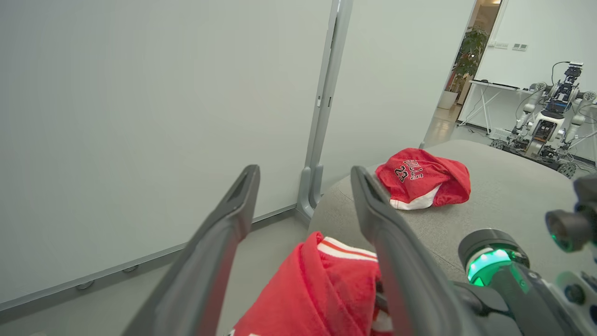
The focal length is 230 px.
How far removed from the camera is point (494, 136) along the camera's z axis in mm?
3136

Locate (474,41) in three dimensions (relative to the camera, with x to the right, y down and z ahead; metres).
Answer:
(2.712, -1.826, 3.405)

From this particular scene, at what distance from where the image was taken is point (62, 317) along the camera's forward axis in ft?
1.553

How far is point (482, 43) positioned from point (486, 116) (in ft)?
3.730

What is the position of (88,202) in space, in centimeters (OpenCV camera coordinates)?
(-43.4, 8.9, 45.1)

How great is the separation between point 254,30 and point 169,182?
41.1 cm

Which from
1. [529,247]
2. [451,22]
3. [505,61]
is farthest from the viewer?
[505,61]

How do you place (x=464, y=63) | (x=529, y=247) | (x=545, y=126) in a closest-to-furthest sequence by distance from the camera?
(x=529, y=247), (x=545, y=126), (x=464, y=63)

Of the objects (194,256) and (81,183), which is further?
(81,183)

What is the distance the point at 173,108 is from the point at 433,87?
1280 millimetres

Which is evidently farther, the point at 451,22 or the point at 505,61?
the point at 505,61

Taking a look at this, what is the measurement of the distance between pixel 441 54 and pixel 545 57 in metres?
2.907

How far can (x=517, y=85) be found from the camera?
296.3cm

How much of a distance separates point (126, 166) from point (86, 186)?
80mm

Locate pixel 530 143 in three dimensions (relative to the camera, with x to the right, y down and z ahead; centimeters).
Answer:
(203.8, -13.9, 191.6)

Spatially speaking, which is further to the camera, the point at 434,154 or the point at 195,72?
the point at 434,154

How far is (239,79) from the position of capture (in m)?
0.551

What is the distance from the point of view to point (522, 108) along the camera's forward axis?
2.010m

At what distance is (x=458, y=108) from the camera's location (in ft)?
12.565

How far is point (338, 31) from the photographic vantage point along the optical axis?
2.265 feet

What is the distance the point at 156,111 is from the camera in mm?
465

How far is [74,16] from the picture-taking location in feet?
1.079

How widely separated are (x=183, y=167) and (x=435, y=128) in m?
3.598
